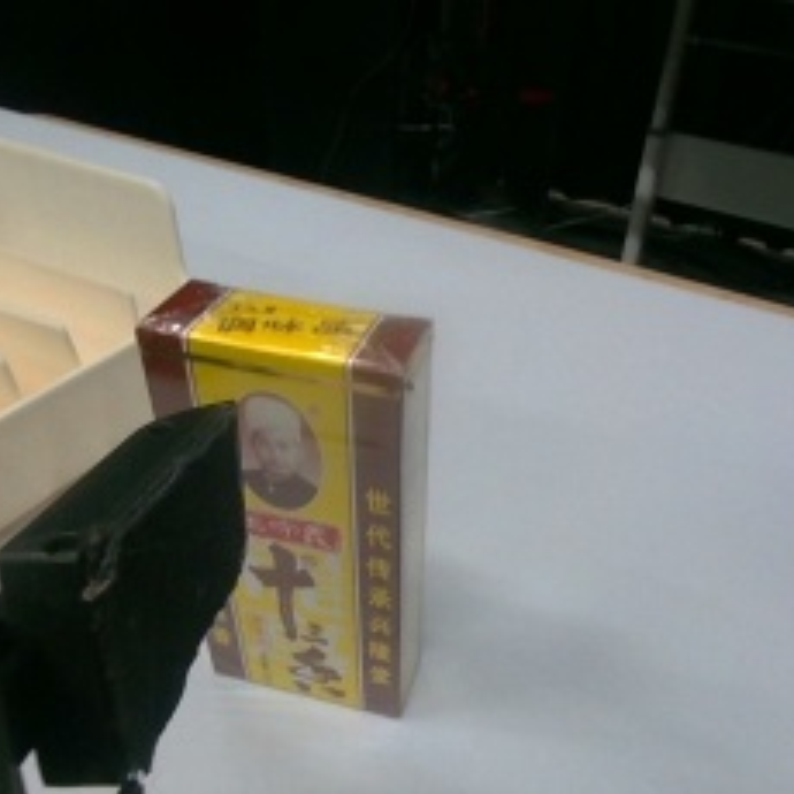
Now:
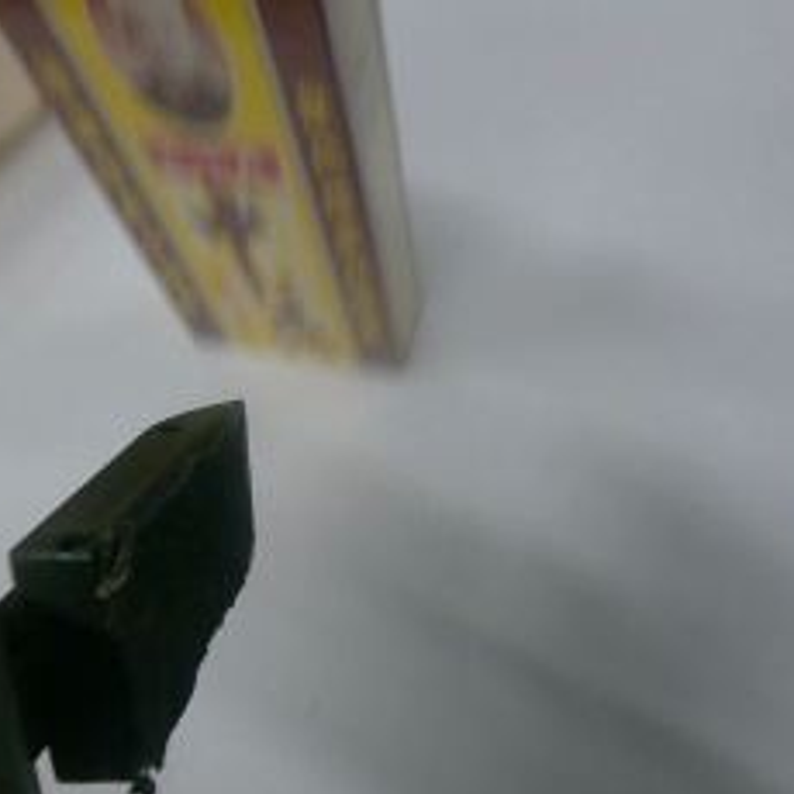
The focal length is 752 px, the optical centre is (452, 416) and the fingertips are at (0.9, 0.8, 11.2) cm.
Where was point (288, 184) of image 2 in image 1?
[342, 554]
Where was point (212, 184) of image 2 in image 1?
[278, 550]
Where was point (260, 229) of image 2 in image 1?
[306, 587]
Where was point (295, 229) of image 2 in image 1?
[337, 589]
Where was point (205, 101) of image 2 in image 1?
[295, 491]
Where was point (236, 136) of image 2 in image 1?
[311, 517]
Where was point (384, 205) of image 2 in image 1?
[411, 575]
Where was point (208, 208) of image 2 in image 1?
[269, 568]
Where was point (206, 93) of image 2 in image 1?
[298, 486]
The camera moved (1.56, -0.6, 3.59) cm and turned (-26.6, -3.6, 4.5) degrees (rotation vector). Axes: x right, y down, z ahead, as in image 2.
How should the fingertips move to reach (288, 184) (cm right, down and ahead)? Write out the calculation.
In image 1: (342, 554)
Lens distortion: small
With the camera's turn undone = (342, 554) rotated by (26.6, 3.6, -4.5) degrees = (386, 205)
Disparity in x = 386 - 288 = 98 px
Pixels from centre = 386 - 452 = -66 px
Depth = (focal length · move right - pixels from centre · move ahead) / disparity = (752 · 1.56 - (-66) · 3.59) / 98 = (1173.12 - (-236.94)) / 98 = 1410.06 / 98 = 14.4 cm
Right of the camera = (x - centre x) · depth / focal length = (288 - 452) · 14.4 / 752 = -3.1 cm
Down from the camera = (y - centre y) · depth / focal length = (184 - 416) · 14.4 / 752 = -4.4 cm
From the fingertips = (right, down, depth) - fingertips = (-3.1, -4.4, 14.4) - (0.9, 0.8, 11.2) = (-4.0, -5.2, 3.2) cm
If I closed now, would that point be between the fingertips? no
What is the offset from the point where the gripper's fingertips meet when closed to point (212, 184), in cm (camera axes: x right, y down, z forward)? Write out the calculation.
In image 1: (278, 550)
Lens distortion: small
With the camera's turn undone = (278, 550) rotated by (26.6, 3.6, -4.5) degrees = (322, 206)
Disparity in x = 322 - 212 = 110 px
Pixels from centre = 322 - 452 = -130 px
Depth = (focal length · move right - pixels from centre · move ahead) / disparity = (752 · 1.56 - (-130) · 3.59) / 110 = (1173.12 - (-466.7)) / 110 = 1639.82 / 110 = 14.9 cm
Right of the camera = (x - centre x) · depth / focal length = (212 - 452) · 14.9 / 752 = -4.8 cm
Down from the camera = (y - centre y) · depth / focal length = (184 - 416) · 14.9 / 752 = -4.6 cm
From the fingertips = (right, down, depth) - fingertips = (-4.8, -4.6, 14.9) - (0.9, 0.8, 11.2) = (-5.7, -5.4, 3.7) cm
If I closed now, would that point be between the fingertips? no
